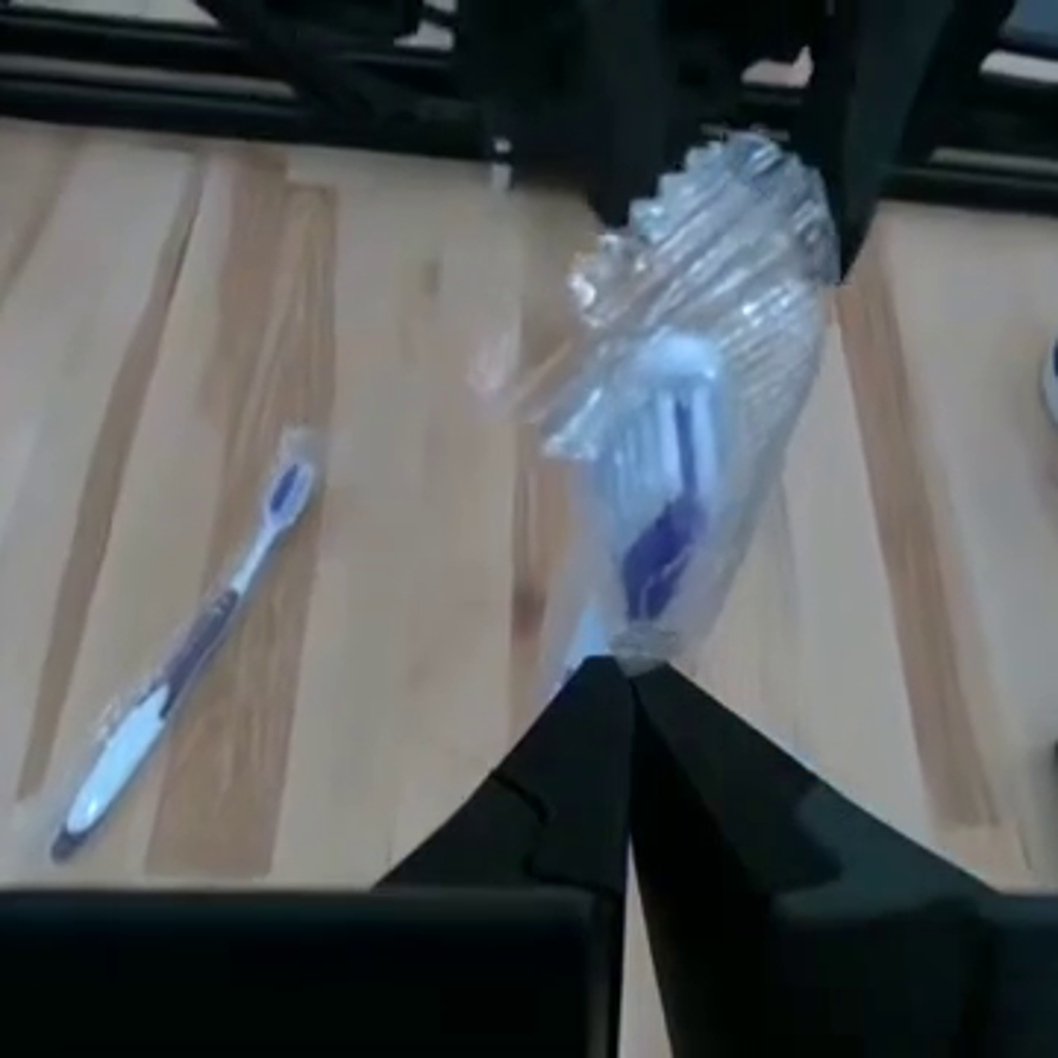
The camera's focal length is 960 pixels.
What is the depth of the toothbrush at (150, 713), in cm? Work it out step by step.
Actual size ≈ 18.7 cm
Opposite edges: (62, 860), (306, 455)
Size in pixels = √((306 - 62)² + (860 - 455)²) = 473 px
Distance from the camera = focal length × actual size / size in pixels = 960 × 18.7 / 473 = 38.0 cm
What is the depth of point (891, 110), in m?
0.142
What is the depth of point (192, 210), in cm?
51.4
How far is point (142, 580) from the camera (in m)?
0.406
